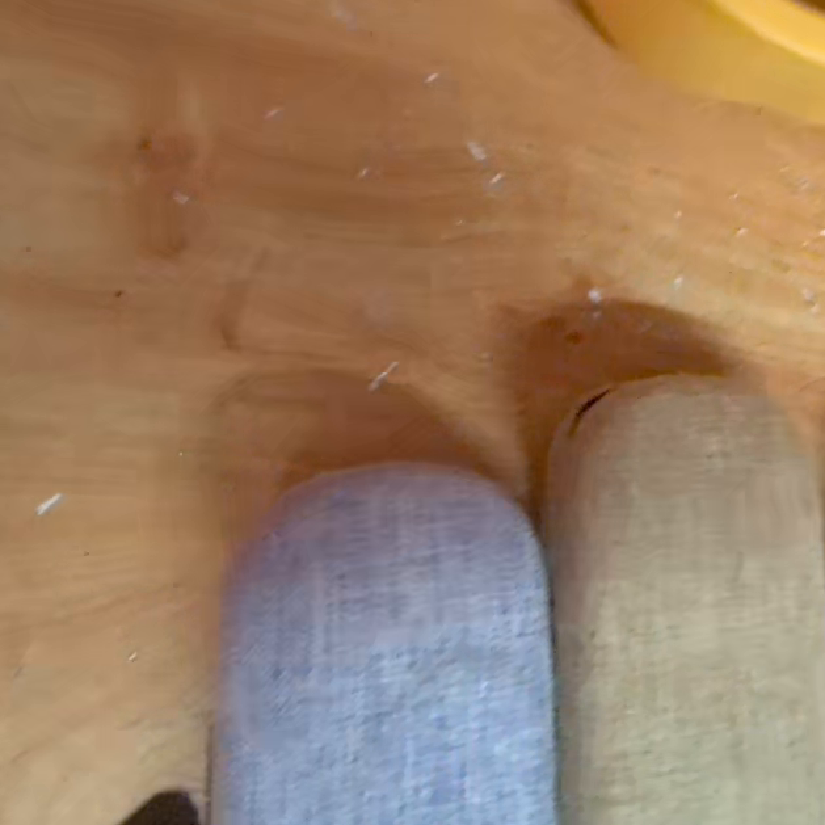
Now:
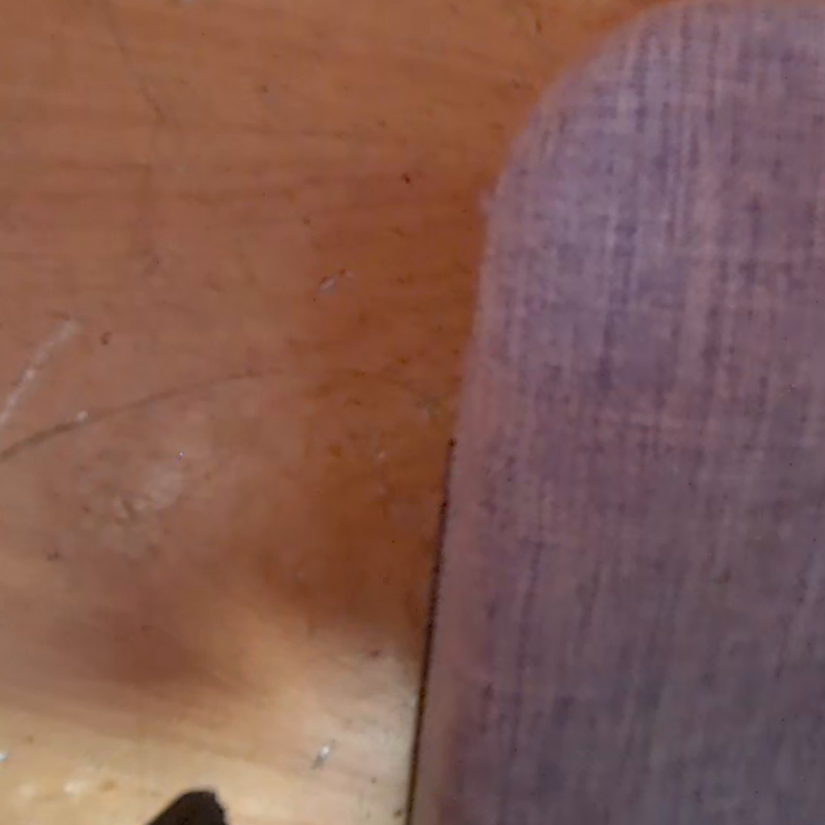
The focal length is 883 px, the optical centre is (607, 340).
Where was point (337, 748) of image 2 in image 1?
out of view
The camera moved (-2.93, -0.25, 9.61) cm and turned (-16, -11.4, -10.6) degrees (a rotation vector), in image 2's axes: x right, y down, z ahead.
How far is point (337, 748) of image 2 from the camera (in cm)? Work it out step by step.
Match in image 1: out of view, so can't triangulate
Estimated depth ≈ 11.6 cm
